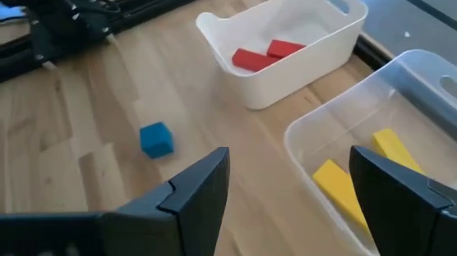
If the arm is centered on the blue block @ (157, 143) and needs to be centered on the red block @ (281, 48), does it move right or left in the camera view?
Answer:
right
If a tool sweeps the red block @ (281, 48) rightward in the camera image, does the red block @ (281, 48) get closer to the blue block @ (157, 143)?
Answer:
no
